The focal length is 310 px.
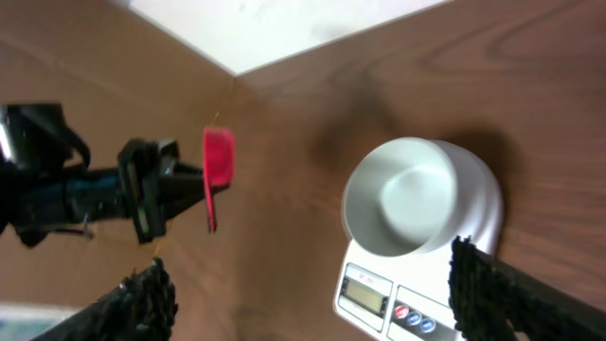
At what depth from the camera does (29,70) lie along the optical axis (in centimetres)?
72.6

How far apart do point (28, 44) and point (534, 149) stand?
39.71 inches

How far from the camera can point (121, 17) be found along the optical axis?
824mm

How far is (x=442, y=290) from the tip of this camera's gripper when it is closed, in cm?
24.5

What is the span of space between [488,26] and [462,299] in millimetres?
412

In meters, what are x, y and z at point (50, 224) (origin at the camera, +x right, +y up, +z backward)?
(-0.239, -0.054, -0.291)

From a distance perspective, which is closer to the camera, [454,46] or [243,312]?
[454,46]

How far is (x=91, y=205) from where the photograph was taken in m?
0.293

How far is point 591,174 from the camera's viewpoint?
0.254 m

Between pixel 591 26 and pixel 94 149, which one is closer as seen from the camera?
pixel 591 26

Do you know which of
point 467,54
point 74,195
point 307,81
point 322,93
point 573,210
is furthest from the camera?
point 307,81

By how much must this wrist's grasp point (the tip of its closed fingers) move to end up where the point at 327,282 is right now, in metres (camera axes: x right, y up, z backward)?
(0.037, -0.120, -0.323)

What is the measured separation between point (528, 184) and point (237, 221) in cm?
51.9

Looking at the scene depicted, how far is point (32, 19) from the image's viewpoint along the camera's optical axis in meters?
0.725

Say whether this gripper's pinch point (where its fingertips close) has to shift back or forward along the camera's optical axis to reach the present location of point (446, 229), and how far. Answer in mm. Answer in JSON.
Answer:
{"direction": "forward", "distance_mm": 155}

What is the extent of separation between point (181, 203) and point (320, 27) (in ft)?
1.521

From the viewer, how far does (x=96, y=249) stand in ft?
2.748

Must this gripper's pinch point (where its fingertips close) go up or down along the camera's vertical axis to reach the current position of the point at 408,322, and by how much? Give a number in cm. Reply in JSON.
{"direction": "down", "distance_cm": 11.7}

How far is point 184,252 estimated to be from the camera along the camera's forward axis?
79.3 centimetres

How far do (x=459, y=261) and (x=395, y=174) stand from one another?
262 mm

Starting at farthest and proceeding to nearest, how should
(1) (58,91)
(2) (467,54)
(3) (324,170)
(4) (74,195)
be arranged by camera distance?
(1) (58,91)
(3) (324,170)
(2) (467,54)
(4) (74,195)

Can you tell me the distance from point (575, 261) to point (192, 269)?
69.3cm

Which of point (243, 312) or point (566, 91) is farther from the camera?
point (243, 312)

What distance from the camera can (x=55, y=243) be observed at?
0.788 meters

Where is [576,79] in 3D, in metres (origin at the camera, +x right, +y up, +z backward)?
(0.262, 0.085, -0.289)

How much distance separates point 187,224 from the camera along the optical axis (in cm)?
85.4

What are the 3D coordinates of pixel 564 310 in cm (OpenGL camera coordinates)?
(5.1, -2.7, -5.8)
